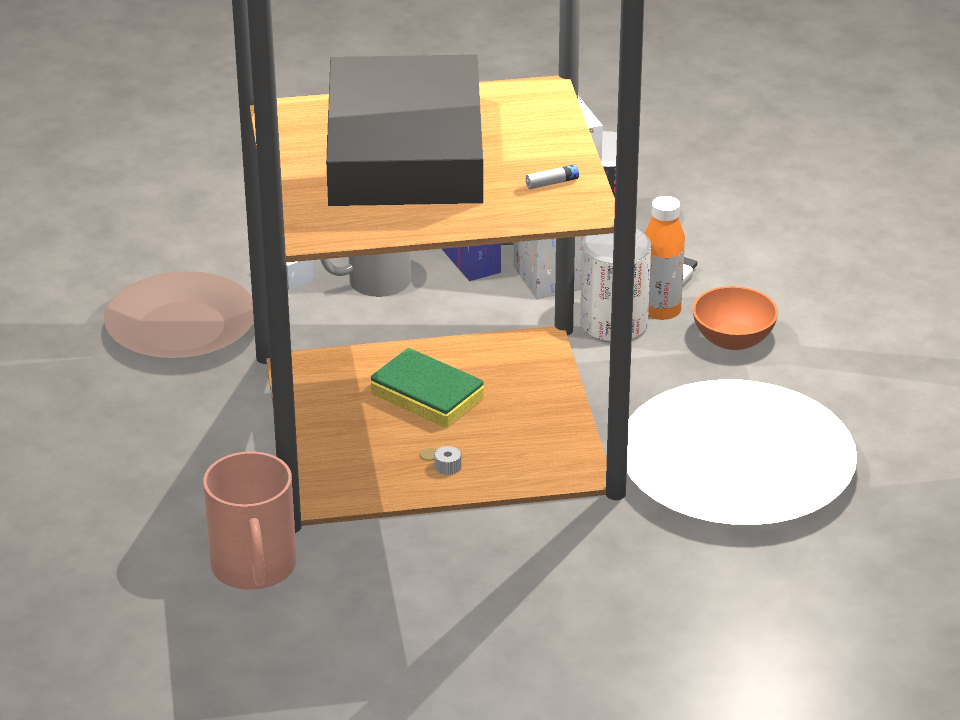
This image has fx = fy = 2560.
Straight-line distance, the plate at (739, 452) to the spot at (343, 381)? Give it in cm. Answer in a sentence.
The distance is about 43 centimeters.
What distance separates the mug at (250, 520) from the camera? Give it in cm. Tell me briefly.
239 centimeters, roughly.
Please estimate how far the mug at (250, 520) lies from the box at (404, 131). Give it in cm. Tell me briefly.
Around 39 centimeters.
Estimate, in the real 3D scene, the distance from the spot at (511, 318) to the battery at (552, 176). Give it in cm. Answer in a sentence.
That's roughly 41 centimeters.
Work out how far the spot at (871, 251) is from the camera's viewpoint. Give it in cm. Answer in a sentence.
I'd estimate 292 centimeters.
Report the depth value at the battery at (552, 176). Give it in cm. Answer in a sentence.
The depth is 242 centimeters.
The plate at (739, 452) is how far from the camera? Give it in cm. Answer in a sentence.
The camera is 261 centimeters from the plate at (739, 452).
